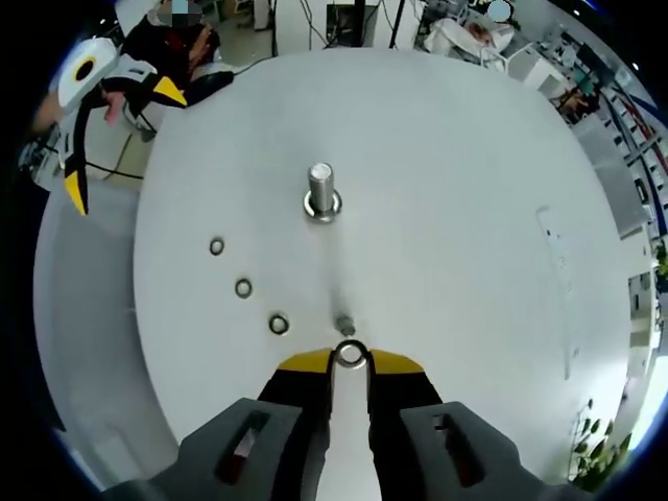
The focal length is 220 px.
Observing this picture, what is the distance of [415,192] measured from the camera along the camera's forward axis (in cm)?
22.9

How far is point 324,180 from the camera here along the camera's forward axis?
0.153 metres

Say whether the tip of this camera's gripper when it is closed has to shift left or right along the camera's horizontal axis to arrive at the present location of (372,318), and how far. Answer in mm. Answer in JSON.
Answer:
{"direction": "right", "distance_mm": 23}

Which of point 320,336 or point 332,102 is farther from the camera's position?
point 332,102

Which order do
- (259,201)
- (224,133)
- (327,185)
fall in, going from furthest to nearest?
(224,133), (259,201), (327,185)

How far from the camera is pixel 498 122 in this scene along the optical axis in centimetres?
28.3

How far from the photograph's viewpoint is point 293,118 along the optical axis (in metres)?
0.250

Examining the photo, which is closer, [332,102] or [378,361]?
[378,361]

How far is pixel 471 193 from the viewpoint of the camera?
9.22 inches

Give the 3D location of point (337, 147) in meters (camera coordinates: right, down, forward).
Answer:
(-0.006, -0.125, 0.240)

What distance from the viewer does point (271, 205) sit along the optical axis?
0.715ft

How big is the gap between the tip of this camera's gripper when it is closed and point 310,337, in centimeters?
7.2

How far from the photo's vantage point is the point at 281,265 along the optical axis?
20.3 centimetres

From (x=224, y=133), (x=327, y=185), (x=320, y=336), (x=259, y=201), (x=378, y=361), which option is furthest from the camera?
(x=224, y=133)

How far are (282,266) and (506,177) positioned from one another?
32.7 centimetres

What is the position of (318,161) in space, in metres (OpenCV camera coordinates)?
(-0.027, -0.105, 0.233)

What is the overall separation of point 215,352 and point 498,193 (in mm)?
387

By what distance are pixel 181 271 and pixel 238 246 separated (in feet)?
0.255

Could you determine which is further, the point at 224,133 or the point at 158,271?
the point at 224,133

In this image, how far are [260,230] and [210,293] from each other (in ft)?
0.275

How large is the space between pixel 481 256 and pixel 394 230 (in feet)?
0.355

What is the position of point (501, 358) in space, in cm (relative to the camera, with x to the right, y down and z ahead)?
(18.3, 12.0, 18.6)

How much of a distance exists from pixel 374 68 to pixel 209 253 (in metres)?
0.402

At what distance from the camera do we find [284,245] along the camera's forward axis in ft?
0.682

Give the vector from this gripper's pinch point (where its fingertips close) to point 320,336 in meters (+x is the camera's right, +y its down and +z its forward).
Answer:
(-0.023, 0.012, 0.063)

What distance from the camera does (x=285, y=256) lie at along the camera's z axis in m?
0.206

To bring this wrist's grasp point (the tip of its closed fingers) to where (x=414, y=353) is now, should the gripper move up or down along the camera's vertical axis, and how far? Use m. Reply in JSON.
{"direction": "down", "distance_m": 0.032}
